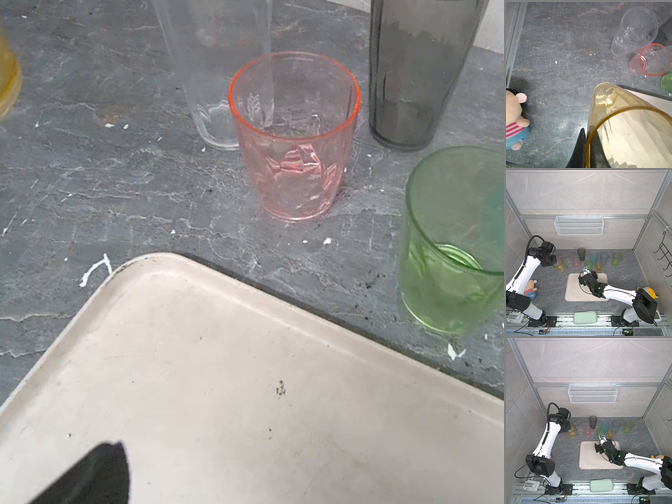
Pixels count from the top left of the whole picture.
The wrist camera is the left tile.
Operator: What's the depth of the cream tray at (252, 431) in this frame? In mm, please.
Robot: 266
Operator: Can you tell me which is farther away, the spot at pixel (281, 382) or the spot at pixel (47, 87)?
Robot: spot at pixel (47, 87)
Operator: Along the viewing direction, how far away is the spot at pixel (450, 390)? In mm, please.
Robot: 255
